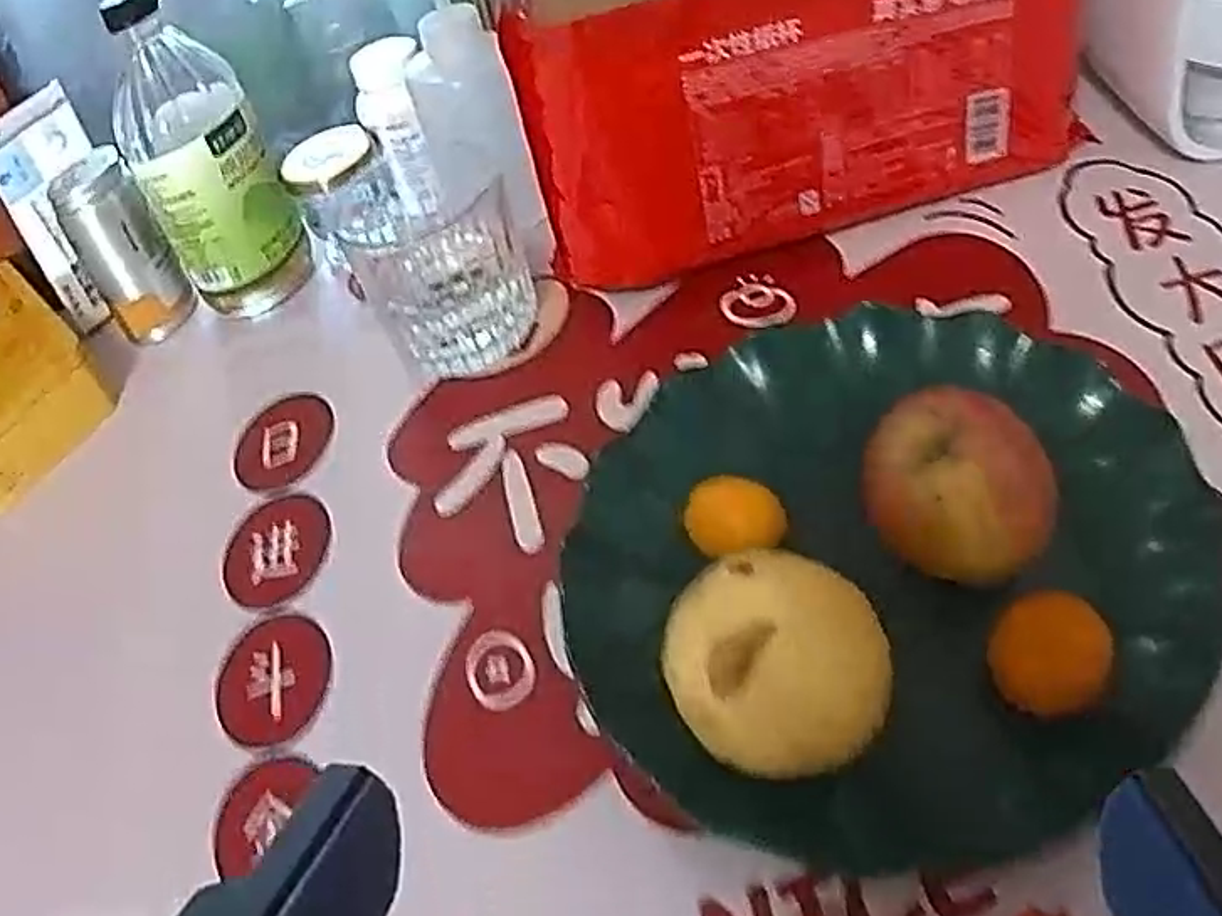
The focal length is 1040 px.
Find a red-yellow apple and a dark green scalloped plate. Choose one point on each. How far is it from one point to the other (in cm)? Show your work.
Red-yellow apple: pixel (958, 481), depth ≈ 32.4 cm
Dark green scalloped plate: pixel (913, 792), depth ≈ 31.5 cm
Difference across the image ≈ 9.9 cm
Depth difference = 32.4 − 31.5 = 0.9 cm
Total distance = √(difference across the image² + depth difference²) = √(9.9² + 0.9²) = 9.9 cm
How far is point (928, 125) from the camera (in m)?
0.467
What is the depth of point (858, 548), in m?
0.377
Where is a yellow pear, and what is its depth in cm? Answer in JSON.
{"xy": [779, 661], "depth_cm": 29.6}
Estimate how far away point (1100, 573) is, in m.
0.354
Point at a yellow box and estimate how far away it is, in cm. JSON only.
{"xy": [5, 389], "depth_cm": 45.4}
